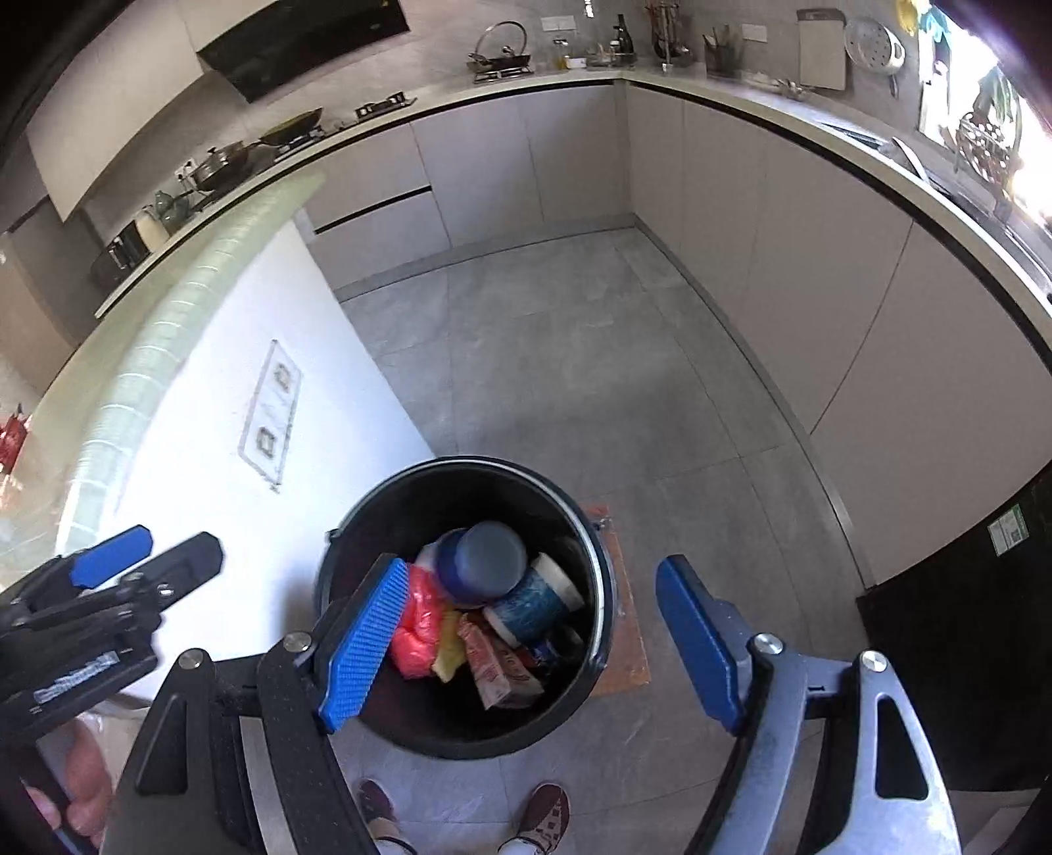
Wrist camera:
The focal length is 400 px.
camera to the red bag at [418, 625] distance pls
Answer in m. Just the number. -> 0.344
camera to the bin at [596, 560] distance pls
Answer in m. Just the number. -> 0.277
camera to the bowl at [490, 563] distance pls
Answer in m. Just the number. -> 0.368
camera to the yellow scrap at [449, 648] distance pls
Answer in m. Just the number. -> 0.367
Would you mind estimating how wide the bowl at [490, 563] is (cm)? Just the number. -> 8.7
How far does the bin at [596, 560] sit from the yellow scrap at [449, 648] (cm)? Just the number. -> 19.7
